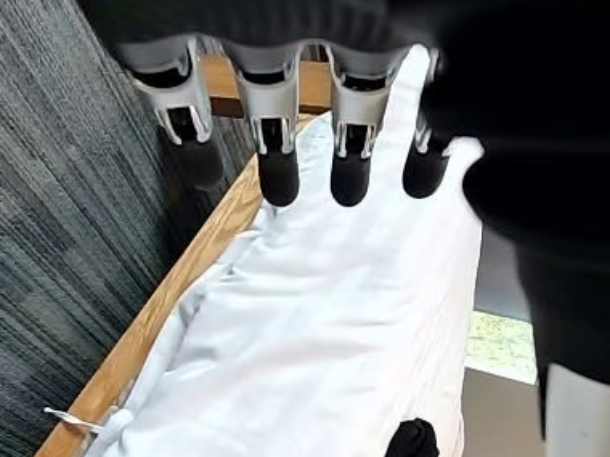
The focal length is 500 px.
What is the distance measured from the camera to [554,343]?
7.8cm

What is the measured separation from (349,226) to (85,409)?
0.351 metres

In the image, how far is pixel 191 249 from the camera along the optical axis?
663 millimetres

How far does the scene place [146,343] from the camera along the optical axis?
21.96 inches

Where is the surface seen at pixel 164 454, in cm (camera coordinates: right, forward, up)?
(-12.1, 42.2, -19.4)

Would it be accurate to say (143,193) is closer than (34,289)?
No

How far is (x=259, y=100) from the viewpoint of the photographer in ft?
0.514

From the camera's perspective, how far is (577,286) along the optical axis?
0.223ft

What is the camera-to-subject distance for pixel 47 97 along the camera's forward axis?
0.756m

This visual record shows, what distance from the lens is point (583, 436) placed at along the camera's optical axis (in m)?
0.084

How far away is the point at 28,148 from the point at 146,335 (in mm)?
336

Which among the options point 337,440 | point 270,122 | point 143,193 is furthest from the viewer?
point 143,193

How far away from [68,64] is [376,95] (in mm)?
743

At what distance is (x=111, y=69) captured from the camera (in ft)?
2.793

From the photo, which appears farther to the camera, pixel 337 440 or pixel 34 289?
pixel 34 289

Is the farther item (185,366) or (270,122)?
(185,366)

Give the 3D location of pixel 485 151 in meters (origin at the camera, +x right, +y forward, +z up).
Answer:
(0.025, 0.070, 0.011)

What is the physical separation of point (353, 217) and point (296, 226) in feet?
0.243

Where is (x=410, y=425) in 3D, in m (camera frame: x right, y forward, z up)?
(0.119, 0.537, -0.224)

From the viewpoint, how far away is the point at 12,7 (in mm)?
697

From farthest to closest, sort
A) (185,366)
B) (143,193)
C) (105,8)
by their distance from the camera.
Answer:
1. (143,193)
2. (185,366)
3. (105,8)

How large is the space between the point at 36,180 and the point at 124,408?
1.296ft

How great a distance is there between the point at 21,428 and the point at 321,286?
0.529 m
